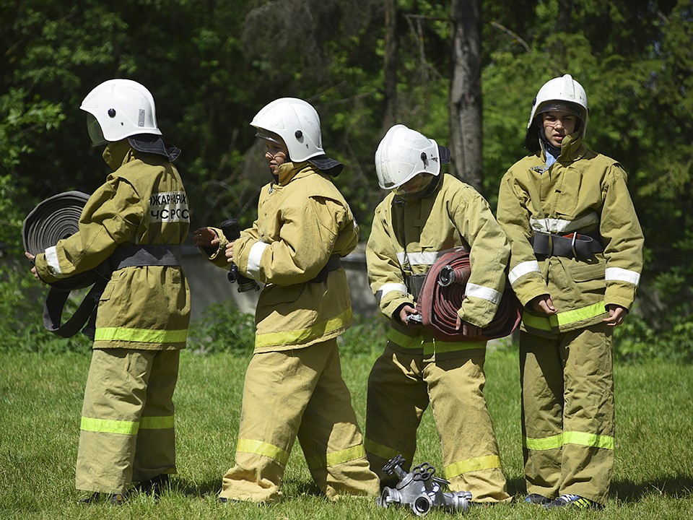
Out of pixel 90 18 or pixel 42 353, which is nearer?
pixel 42 353

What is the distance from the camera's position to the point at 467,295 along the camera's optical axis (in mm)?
10250

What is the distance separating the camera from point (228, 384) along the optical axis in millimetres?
17500

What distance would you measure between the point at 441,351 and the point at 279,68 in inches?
1125

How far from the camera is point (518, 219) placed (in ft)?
35.8

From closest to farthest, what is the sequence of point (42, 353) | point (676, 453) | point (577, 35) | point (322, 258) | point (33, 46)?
point (322, 258), point (676, 453), point (42, 353), point (577, 35), point (33, 46)

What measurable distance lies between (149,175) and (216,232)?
40.1 inches

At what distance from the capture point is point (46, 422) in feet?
47.5

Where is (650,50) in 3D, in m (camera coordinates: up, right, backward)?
(3.68, 5.35, -30.69)

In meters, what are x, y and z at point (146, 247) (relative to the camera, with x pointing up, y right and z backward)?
(0.08, -1.21, -10.52)

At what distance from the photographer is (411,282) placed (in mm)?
11055

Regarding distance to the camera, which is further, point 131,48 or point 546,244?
point 131,48

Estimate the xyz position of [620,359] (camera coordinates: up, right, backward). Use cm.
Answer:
(-139, 385, -2445)

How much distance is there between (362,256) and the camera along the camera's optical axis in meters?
34.1

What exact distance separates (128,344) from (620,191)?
3109mm

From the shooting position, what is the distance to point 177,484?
438 inches

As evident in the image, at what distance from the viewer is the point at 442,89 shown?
3403cm

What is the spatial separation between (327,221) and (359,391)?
25.1 ft

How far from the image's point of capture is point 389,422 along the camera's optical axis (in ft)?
36.9

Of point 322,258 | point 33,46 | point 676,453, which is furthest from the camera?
point 33,46

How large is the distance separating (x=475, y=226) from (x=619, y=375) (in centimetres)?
930

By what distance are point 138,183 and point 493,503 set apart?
282 cm

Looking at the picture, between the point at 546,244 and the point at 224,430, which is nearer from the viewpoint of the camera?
the point at 546,244
